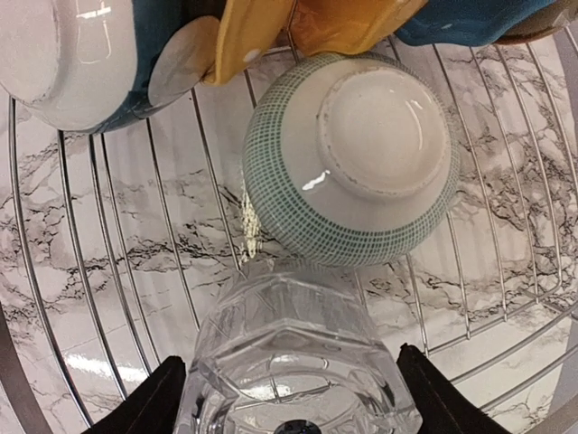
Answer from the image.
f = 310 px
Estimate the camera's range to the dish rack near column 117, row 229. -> Around 184 mm.
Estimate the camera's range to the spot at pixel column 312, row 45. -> Around 144 mm.
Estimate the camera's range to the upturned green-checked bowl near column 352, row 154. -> Around 101 mm.
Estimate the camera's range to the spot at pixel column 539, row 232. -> Around 182 mm.
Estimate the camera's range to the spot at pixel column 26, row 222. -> Around 184 mm.
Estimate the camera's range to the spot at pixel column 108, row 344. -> Around 181 mm.
